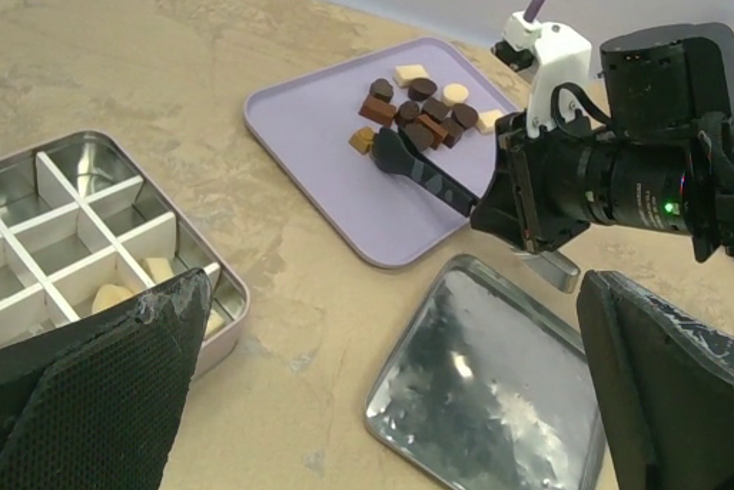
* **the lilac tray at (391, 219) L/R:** Left
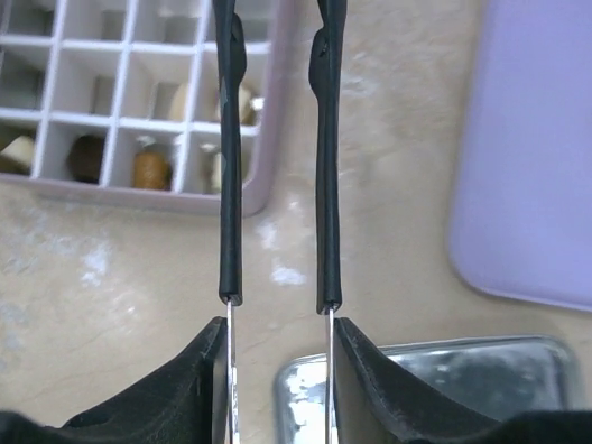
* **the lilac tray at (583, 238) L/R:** Right
